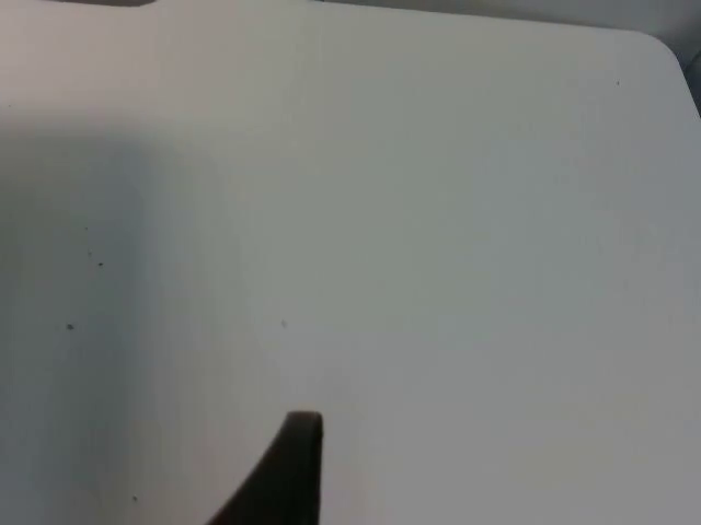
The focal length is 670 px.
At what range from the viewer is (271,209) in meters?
0.495

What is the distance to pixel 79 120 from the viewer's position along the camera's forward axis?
503mm

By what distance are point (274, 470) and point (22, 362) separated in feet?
1.222

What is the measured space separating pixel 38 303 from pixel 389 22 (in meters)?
0.387

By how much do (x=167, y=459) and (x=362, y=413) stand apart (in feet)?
0.404

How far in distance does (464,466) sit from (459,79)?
1.116 ft

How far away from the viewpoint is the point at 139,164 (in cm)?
49.5

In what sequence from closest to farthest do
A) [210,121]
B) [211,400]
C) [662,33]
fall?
[211,400] < [210,121] < [662,33]

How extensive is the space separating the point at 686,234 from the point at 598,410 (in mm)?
186

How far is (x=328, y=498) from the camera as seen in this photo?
0.405m

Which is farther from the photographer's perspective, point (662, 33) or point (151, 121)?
point (662, 33)

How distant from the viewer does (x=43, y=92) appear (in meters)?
0.510

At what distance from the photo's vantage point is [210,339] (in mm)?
440

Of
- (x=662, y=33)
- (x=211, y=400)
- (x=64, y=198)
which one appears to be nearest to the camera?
(x=211, y=400)

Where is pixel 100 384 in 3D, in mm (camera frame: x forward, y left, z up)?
(414, 153, -64)

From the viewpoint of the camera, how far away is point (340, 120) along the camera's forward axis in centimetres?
54.6

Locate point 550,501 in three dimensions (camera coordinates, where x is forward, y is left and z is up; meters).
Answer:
(0.427, -0.127, -0.140)

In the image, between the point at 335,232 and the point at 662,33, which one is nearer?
the point at 335,232

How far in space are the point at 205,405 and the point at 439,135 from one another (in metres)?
0.294

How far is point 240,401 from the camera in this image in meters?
0.424

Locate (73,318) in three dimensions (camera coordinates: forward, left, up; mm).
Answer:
(431, 176, -24)

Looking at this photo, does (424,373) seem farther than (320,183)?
No

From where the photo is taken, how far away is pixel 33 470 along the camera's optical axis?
386 millimetres
